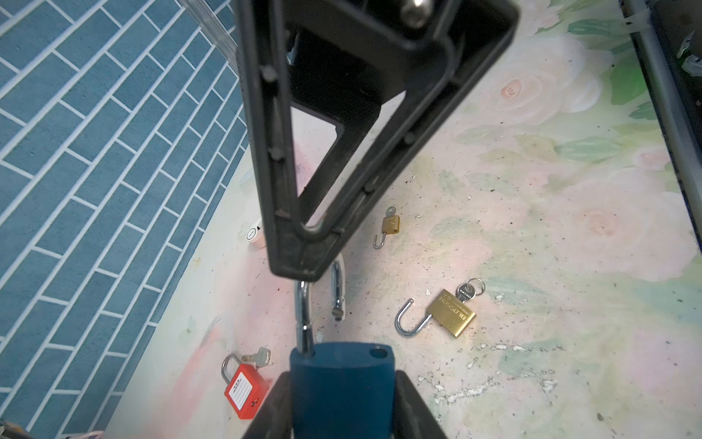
which one closer to camera, the blue padlock near (342, 395) or point (521, 95)?
Answer:
The blue padlock near (342, 395).
How far apart are the blue padlock near (342, 395) and the small brass padlock near (391, 224) in real space, point to point?
Answer:
24.6 cm.
How far is point (454, 275) from point (95, 315)?
Answer:
60.7 cm.
